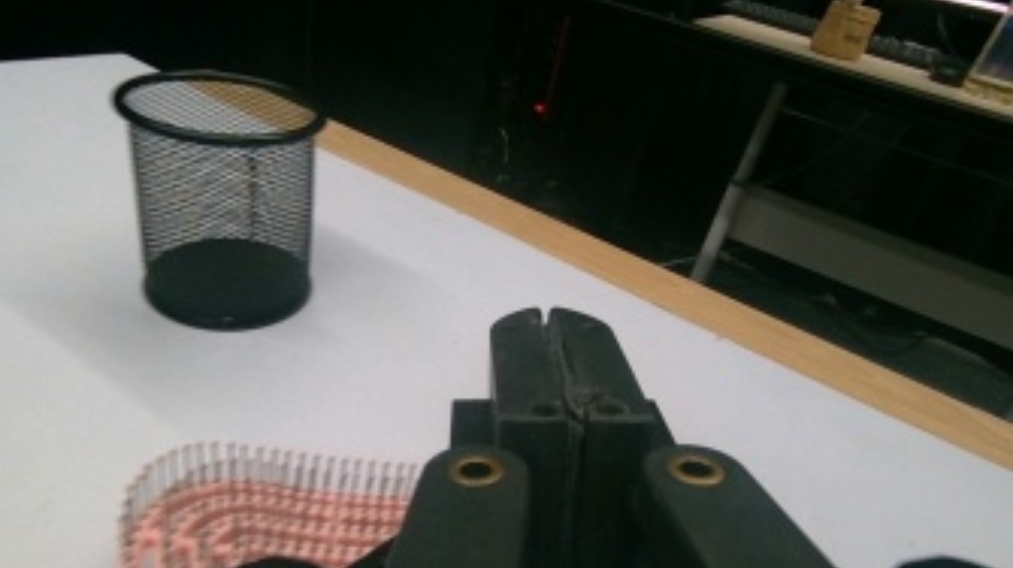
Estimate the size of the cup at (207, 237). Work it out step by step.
Physical size ≈ 12.5 cm
Opposite edges: (199, 328), (222, 73)
Size in the image = √((222 − 199)² + (328 − 73)²) = 256 px
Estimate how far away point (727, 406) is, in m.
0.345
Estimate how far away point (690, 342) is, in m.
0.392
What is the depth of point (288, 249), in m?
0.317
